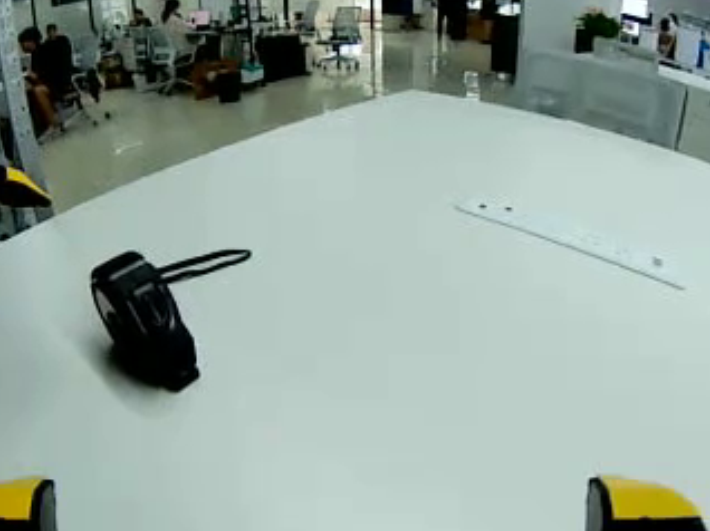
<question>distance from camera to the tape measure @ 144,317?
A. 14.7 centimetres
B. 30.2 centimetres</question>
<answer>B.</answer>
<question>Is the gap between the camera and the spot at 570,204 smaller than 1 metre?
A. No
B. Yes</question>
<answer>B.</answer>
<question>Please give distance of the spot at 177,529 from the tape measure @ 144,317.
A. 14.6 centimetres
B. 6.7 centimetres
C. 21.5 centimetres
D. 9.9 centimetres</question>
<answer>A.</answer>
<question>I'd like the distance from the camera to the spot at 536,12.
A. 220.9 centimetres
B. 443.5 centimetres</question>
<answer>B.</answer>
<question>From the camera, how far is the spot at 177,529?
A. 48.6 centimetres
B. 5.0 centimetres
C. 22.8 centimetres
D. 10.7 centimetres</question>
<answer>C.</answer>
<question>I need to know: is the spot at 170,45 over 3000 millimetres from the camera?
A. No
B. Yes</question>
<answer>B.</answer>
